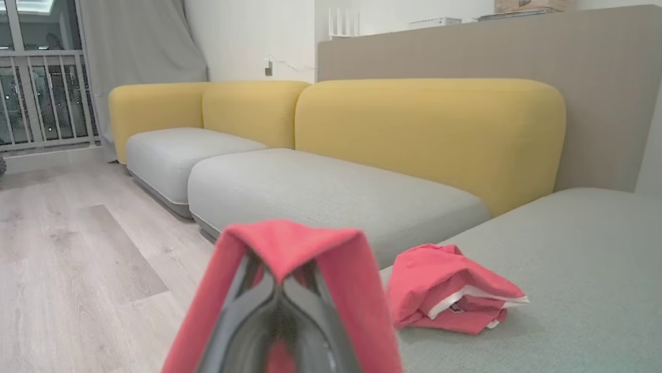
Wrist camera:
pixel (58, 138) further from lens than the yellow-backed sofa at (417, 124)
Yes
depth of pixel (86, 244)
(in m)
1.655 meters
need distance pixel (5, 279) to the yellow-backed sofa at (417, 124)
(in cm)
167.8 centimeters
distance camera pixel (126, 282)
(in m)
1.353 meters
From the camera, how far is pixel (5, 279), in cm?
133.3 centimeters
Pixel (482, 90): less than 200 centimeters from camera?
Yes
